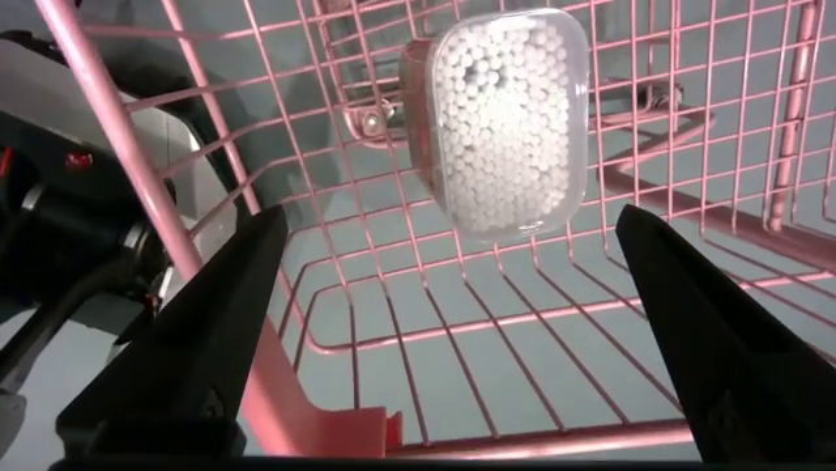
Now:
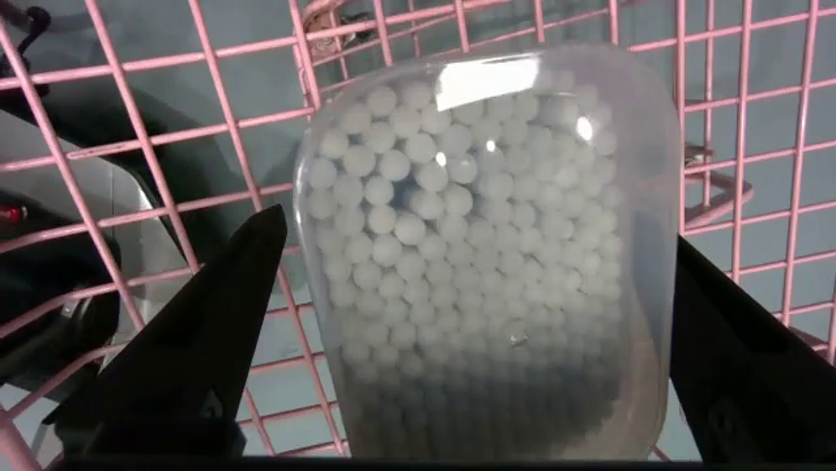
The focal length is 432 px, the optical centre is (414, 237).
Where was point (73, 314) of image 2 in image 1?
[132, 251]
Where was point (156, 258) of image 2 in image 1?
[204, 197]
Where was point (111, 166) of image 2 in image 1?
[165, 115]
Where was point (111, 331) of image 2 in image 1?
[161, 267]
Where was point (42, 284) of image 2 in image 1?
[104, 223]
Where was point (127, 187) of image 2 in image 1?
[179, 134]
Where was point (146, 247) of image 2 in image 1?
[197, 188]
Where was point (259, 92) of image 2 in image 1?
[279, 47]
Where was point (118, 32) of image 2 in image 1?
out of view
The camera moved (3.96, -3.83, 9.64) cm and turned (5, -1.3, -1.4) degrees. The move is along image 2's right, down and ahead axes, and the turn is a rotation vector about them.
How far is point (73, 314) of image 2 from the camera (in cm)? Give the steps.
In image 1: (132, 251)
Lens distortion: small
Corrected for the turn = (132, 251) rotated by (-5, 1.3, 1.4) degrees = (143, 282)
Parallax in x = 143 − 73 = 70 px
Pixels from centre = 143 − 414 = -271 px
Depth = (focal length × move right − pixels from centre × move ahead) ÷ parallax = (432 × 3.96 − (-271) × 9.64) ÷ 70 = (1710.72 − (-2612.44)) ÷ 70 = 4323.16 ÷ 70 = 61.8 cm
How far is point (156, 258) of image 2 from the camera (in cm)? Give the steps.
In image 1: (204, 197)
Lens distortion: small
Corrected for the turn = (204, 197) rotated by (-5, 1.3, 1.4) degrees = (218, 230)
Parallax in x = 218 − 156 = 62 px
Pixels from centre = 218 − 414 = -196 px
Depth = (focal length × move right − pixels from centre × move ahead) ÷ parallax = (432 × 3.96 − (-196) × 9.64) ÷ 62 = (1710.72 − (-1889.44)) ÷ 62 = 3600.16 ÷ 62 = 58.1 cm
